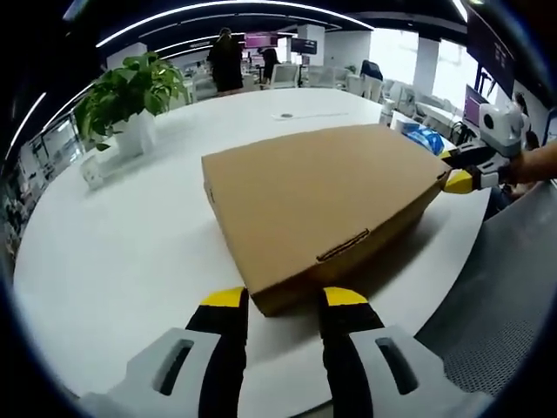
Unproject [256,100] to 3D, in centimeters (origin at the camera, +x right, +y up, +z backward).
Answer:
(-13.4, 49.3, -74.2)

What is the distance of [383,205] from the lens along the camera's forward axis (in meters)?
0.122

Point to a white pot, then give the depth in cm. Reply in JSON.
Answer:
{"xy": [134, 138], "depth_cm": 36.0}

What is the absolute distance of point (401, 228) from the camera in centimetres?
14.5

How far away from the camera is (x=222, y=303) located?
8.5 cm

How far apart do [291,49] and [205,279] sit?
406.7 cm

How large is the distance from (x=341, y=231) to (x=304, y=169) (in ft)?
0.215

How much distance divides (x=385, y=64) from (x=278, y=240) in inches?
238.26

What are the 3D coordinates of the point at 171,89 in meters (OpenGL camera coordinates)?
(-0.339, 0.352, -0.387)

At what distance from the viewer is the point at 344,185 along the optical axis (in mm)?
137

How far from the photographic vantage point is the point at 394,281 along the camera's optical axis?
173mm

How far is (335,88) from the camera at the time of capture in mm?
2505

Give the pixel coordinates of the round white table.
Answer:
(113, 252)

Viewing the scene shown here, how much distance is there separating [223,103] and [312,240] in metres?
0.885

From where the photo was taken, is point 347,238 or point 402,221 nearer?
point 347,238

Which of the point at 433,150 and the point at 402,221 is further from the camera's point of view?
the point at 433,150

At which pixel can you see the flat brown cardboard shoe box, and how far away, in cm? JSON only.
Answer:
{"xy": [318, 205], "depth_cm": 12.2}

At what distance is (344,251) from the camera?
101mm

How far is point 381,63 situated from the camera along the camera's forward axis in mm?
3552

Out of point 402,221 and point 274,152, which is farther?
point 274,152
